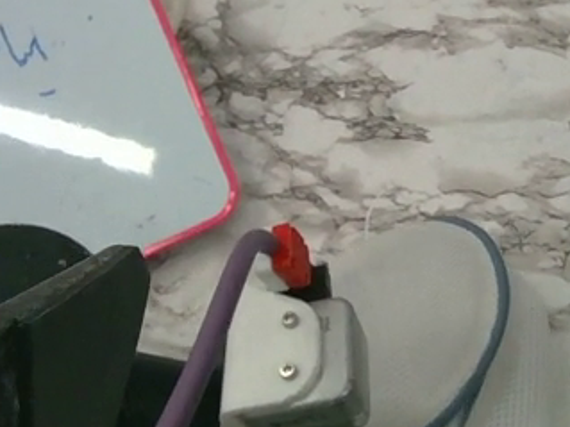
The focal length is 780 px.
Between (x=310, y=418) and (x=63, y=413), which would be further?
(x=310, y=418)

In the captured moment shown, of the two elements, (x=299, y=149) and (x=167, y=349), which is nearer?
(x=167, y=349)

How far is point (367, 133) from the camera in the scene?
58.7 cm

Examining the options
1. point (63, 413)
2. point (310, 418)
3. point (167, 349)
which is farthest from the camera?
point (167, 349)

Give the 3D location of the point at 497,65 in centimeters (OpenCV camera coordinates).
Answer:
(16.3, -11.3, 57.0)

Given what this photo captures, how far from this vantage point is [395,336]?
0.50 metres

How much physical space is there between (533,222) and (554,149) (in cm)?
5.8

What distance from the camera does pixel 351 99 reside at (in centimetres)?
61.0

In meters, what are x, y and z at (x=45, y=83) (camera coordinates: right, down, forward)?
(-0.172, -0.097, 0.595)

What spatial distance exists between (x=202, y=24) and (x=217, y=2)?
0.088 feet

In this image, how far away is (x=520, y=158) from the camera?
0.53 metres

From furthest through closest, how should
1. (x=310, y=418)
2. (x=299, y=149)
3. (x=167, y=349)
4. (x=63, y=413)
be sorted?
1. (x=299, y=149)
2. (x=167, y=349)
3. (x=310, y=418)
4. (x=63, y=413)

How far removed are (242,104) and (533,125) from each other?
0.24 metres

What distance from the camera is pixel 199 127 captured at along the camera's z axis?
57.2cm

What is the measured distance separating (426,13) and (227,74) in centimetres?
17.8

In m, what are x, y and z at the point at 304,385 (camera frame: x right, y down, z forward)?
(0.007, 0.055, 0.258)

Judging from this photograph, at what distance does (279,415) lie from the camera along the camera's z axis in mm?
266

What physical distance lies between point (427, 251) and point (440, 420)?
4.54 inches

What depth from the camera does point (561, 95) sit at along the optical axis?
1.759 ft

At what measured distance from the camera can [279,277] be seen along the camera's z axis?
0.933ft

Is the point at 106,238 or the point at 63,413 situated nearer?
the point at 63,413

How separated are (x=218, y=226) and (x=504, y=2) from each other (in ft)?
0.94

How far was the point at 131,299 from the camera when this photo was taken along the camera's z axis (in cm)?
14.8
